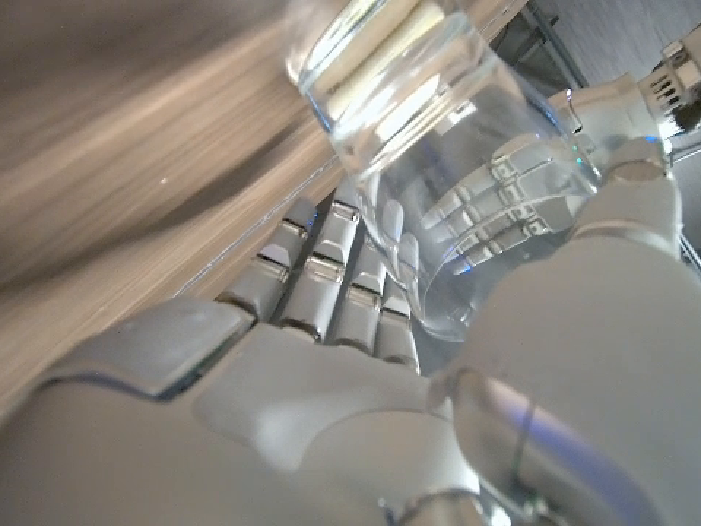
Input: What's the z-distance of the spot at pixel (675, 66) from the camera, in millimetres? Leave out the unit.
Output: 201
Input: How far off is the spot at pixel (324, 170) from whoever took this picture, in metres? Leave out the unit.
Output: 0.355
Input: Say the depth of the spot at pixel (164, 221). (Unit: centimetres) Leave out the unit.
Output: 14.3
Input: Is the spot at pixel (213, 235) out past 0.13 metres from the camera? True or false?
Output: True
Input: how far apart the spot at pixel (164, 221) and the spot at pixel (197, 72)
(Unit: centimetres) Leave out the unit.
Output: 7.6
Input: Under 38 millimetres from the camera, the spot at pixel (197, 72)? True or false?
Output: False
